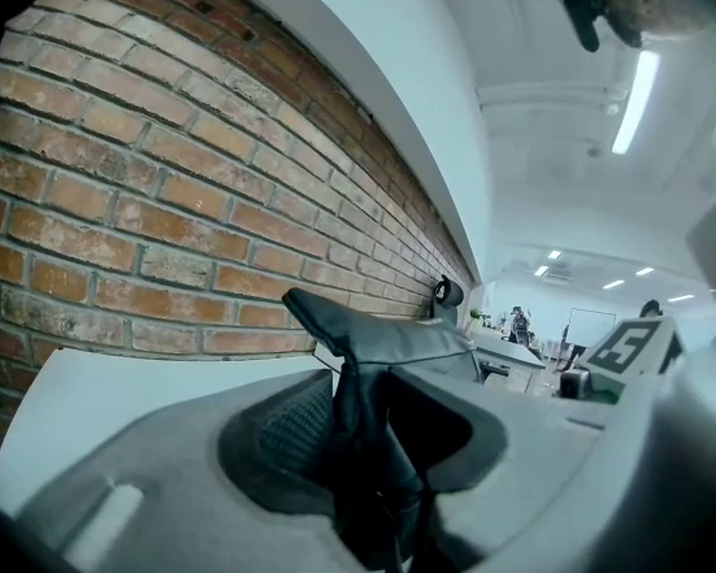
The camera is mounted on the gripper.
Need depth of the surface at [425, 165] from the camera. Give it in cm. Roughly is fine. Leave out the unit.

59

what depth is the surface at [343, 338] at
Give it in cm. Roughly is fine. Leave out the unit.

10

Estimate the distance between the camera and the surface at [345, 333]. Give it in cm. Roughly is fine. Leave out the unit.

11

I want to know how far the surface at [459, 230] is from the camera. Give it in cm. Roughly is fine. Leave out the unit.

104

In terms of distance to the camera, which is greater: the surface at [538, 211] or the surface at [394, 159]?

surface at [538, 211]

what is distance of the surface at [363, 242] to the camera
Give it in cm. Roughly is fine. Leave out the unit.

58

